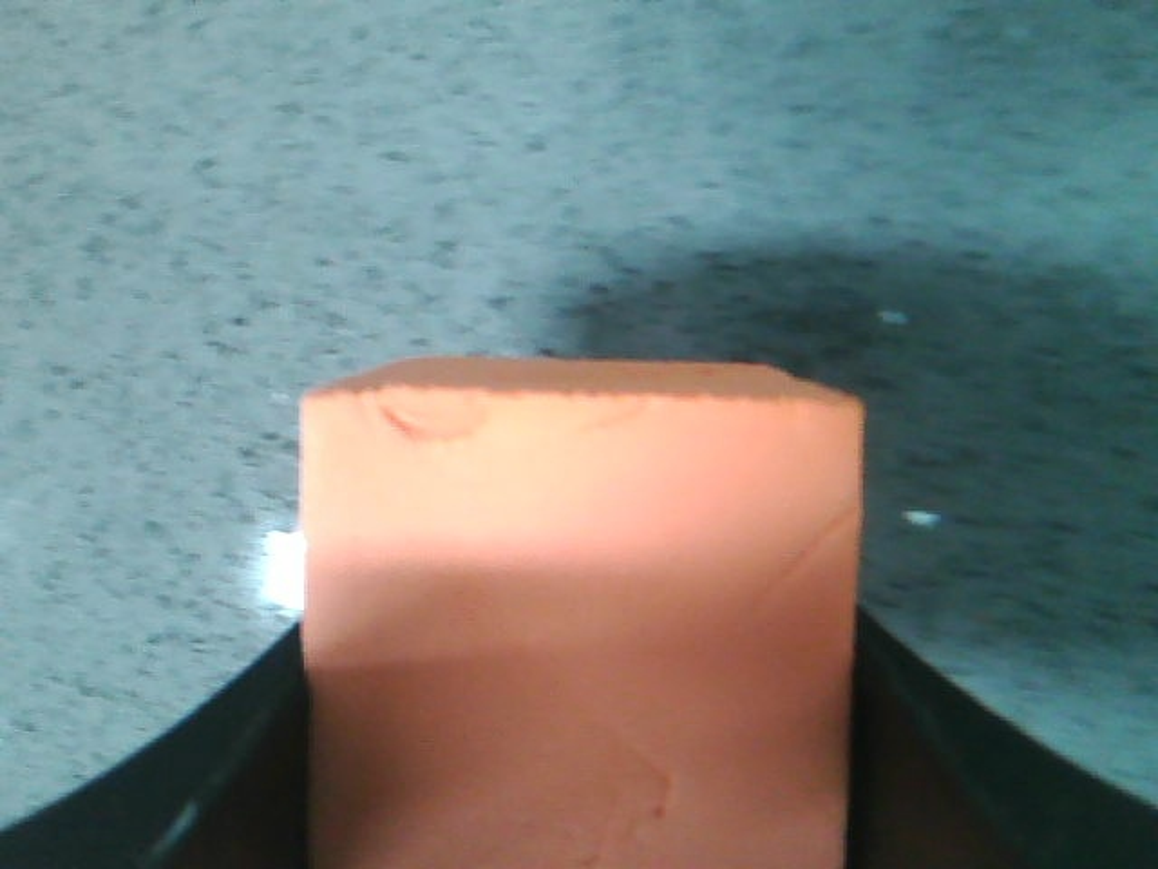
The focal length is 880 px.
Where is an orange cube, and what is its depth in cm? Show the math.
Pixel: (576, 618)
Endpoints: (304, 613), (854, 613)
Apparent span = 854 − 304 = 550 px
Actual span ≈ 5.2 cm
Distance from the camera = focal length × actual span / apparent span = 880 × 5.2 / 550 = 8.3 cm
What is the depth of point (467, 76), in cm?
17.3
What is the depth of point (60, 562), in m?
0.19
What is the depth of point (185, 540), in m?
0.19
